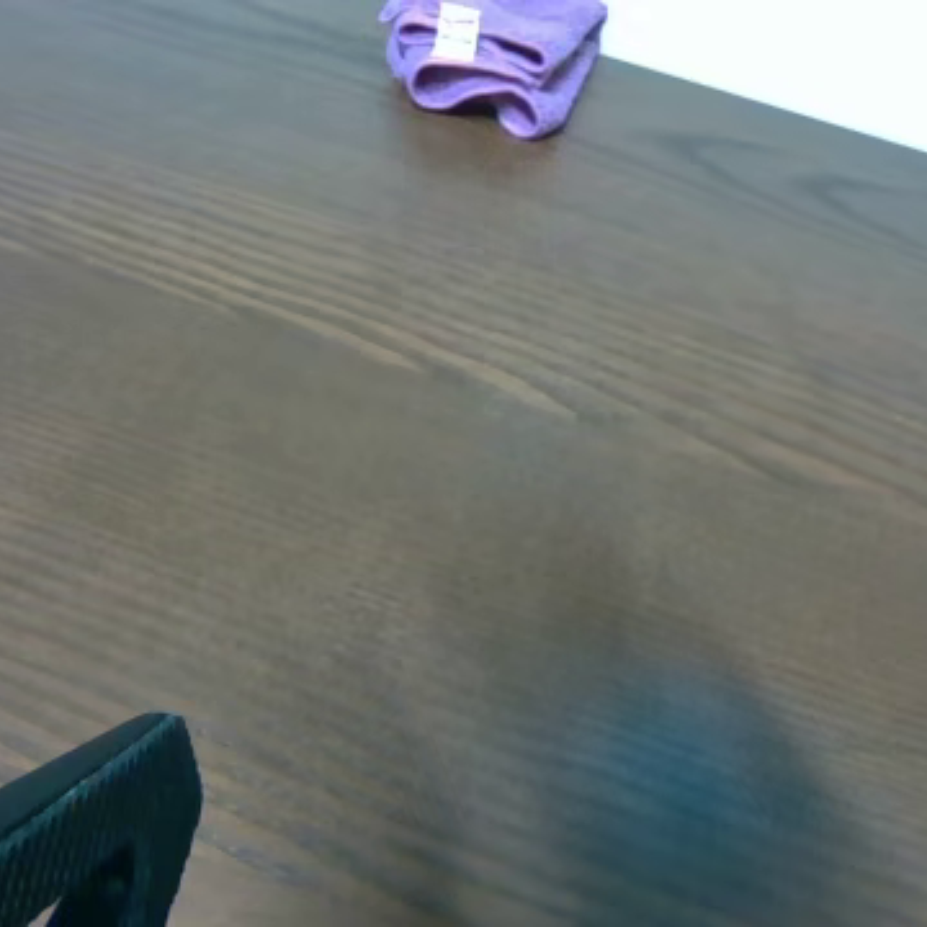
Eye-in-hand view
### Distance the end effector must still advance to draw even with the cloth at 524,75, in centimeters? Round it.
41

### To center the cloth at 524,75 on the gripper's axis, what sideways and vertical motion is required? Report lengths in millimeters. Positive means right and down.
[-26, -63]

